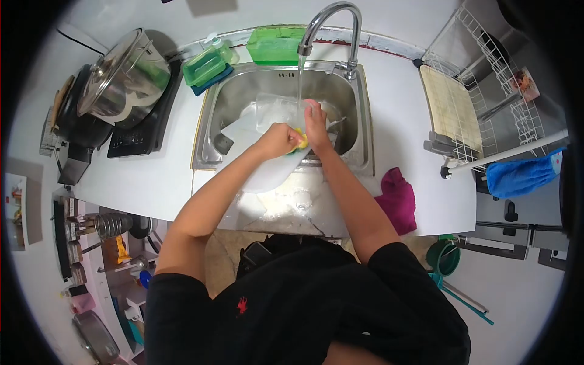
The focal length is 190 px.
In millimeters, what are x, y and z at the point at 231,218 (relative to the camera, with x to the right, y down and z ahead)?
(-139, 61, 428)

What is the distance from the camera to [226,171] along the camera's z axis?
1.040 feet

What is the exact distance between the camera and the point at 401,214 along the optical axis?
382mm

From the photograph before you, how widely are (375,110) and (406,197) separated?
0.782 feet

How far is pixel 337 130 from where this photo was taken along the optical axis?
597 millimetres

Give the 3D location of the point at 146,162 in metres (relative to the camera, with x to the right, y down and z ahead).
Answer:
(-0.475, -0.104, 0.477)

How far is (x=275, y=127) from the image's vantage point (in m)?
0.384

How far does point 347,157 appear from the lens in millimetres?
431

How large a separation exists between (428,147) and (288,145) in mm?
359

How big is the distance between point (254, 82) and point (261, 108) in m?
0.112

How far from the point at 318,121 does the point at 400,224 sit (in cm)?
31.2

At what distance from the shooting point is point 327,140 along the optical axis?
1.311ft

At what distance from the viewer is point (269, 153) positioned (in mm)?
365

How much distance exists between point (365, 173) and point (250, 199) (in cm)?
27.8

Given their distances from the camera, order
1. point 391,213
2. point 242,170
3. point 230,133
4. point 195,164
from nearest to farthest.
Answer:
point 242,170 → point 391,213 → point 195,164 → point 230,133

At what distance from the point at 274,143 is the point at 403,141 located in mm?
327

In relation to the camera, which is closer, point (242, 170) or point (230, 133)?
point (242, 170)

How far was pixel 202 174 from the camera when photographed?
44.8 cm

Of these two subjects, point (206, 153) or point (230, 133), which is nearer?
point (206, 153)

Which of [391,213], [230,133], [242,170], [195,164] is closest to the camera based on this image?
[242,170]

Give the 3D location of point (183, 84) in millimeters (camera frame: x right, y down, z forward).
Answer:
(-364, -372, 477)

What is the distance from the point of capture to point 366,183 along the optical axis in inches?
16.25
